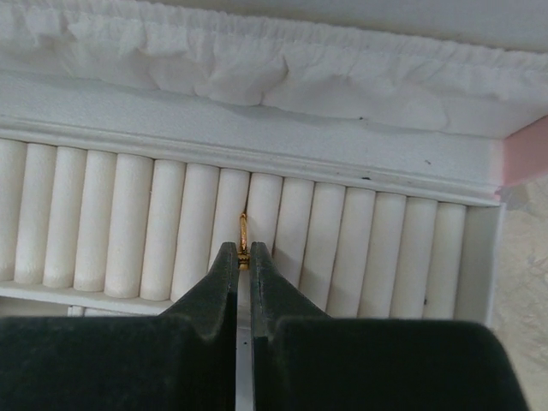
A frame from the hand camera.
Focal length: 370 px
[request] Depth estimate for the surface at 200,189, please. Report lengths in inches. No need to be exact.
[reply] about 6 inches
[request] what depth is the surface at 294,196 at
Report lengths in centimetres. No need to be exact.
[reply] about 16 centimetres
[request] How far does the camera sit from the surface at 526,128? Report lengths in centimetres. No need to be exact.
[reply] about 14 centimetres
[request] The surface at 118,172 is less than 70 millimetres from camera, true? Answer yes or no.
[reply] no
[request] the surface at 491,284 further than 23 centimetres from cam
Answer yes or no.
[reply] no
